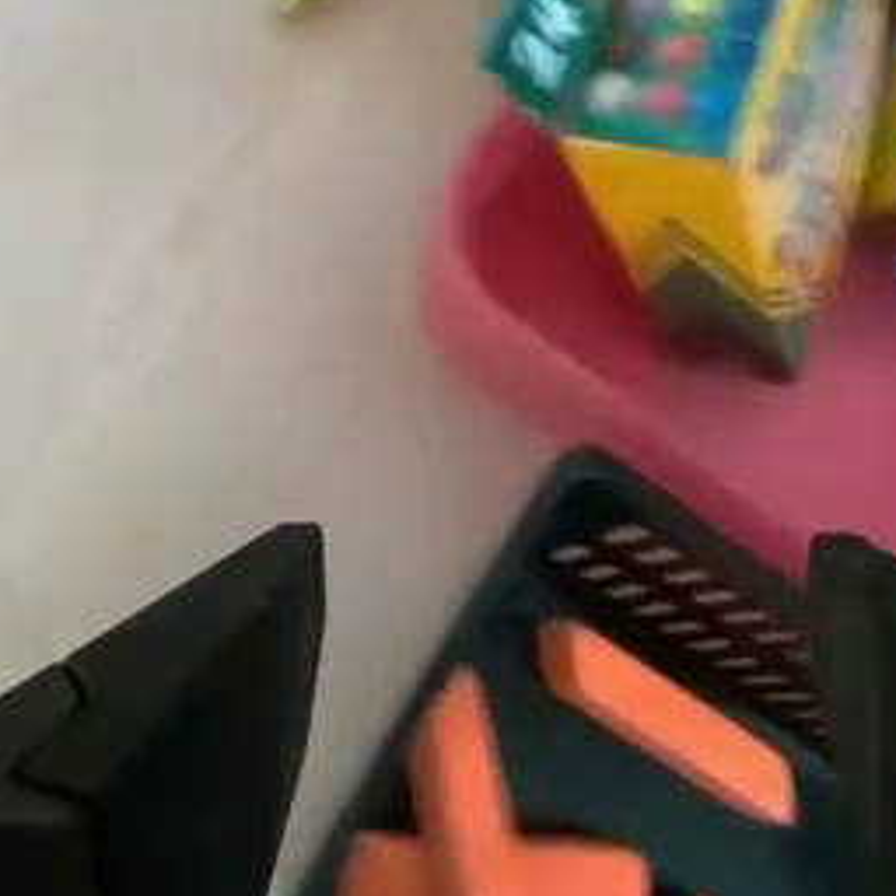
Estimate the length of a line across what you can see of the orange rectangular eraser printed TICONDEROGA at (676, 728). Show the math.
Real size ≈ 6.4 cm
Opposite edges: (543, 642), (793, 803)
Size in the image = √((793 − 543)² + (803 − 642)²) = 297 px
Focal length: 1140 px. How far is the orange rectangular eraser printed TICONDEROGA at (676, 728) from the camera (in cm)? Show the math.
Distance from the camera = focal length × real size ÷ size in the image = 1140 × 6.4 ÷ 297 = 24.6 cm
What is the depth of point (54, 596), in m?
0.218
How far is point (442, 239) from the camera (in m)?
0.238
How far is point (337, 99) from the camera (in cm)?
24.5
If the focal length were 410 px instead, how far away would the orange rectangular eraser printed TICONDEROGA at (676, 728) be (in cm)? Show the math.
Distance from the camera = focal length × real size ÷ size in the image = 410 × 6.4 ÷ 297 = 8.8 cm
